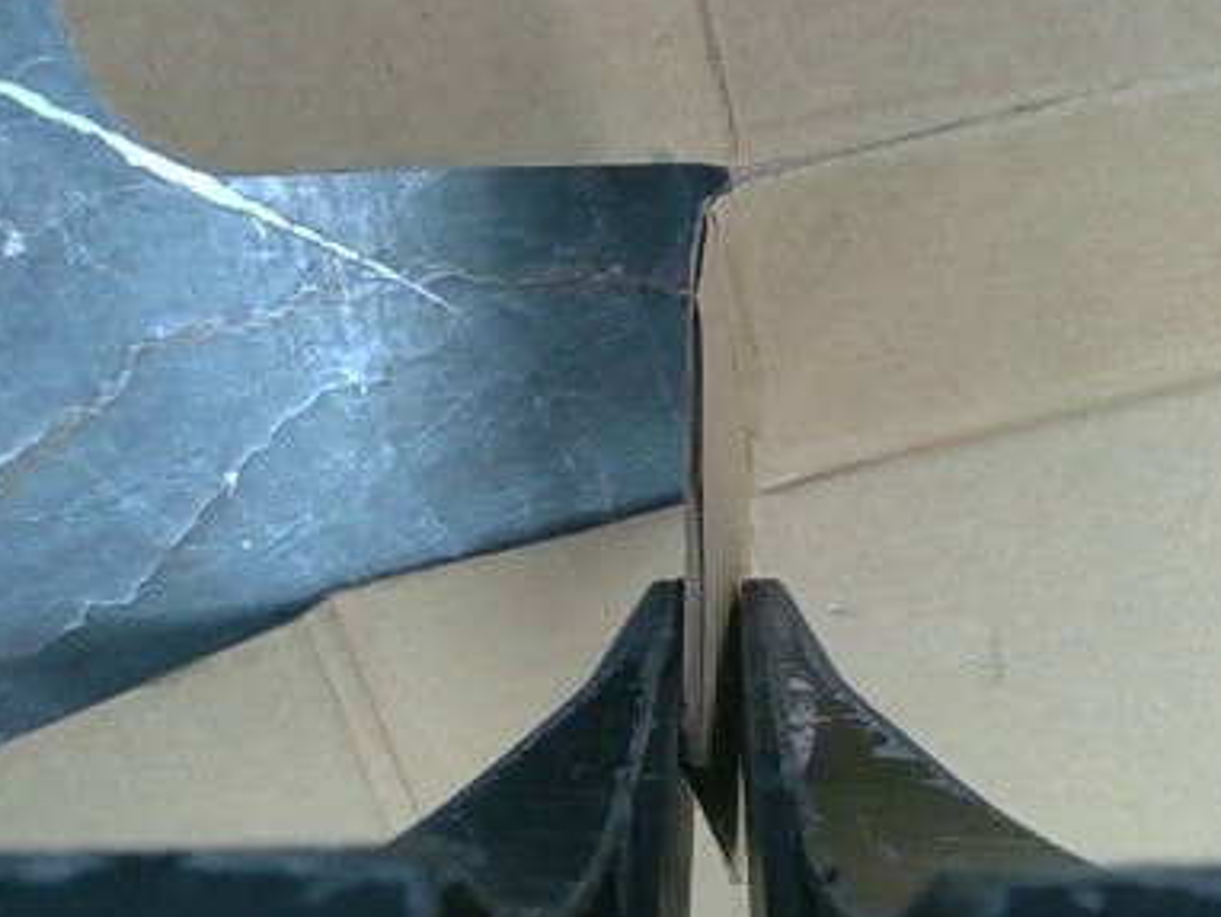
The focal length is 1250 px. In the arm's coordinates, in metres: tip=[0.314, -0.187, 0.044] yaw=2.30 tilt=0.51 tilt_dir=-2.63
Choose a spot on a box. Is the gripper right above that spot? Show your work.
Box: at (1197, 71)
Where the gripper would land: (678, 502)
Offset right in the image ≈ 0.068 m
Offset up in the image ≈ 0.058 m
Image right, in the arm's axes = (cos(yaw), sin(yaw)) = (cos(2.30), sin(2.30)) = (-0.666, 0.746)
Image up, in the arm's axes = (-sin(yaw), cos(yaw)) = (-0.746, -0.666)
Move = offset right × image right + offset up × image up = 0.068 × (-0.666, 0.746) + 0.058 × (-0.746, -0.666) = (-0.089, 0.012) m
Target = tip + move = (0.314, -0.187) + (-0.089, 0.012) = (0.225, -0.175) m
Length of the move = √((-0.089)² + 0.012²) = 0.090 m
Lined up (within 0.02 m)? 0.090 ≥ 0.02, so no
